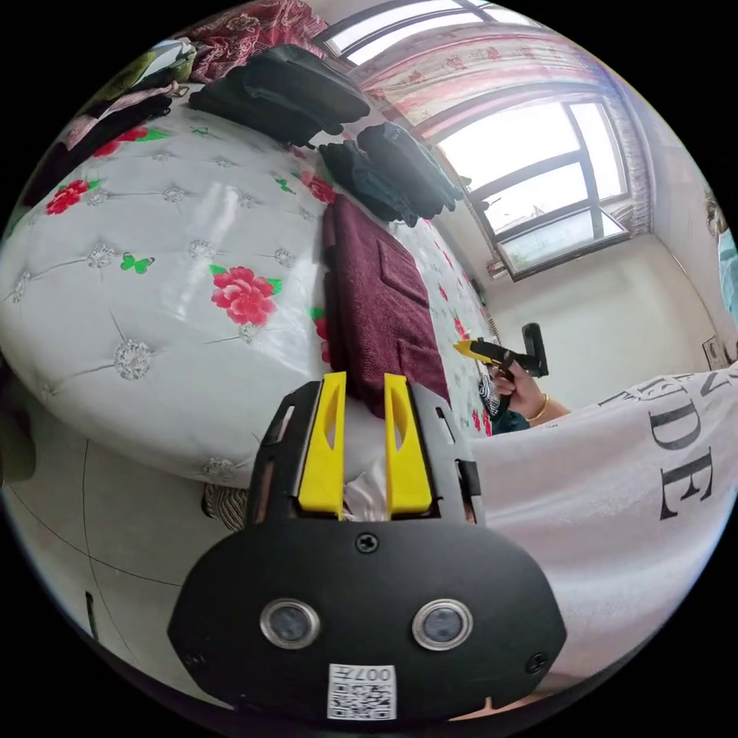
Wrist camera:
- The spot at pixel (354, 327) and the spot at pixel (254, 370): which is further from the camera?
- The spot at pixel (354, 327)
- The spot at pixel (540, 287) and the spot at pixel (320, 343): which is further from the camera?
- The spot at pixel (540, 287)
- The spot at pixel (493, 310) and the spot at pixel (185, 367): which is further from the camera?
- The spot at pixel (493, 310)
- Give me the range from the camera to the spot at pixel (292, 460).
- 7.2cm
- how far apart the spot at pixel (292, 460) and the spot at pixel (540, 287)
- 242.5cm
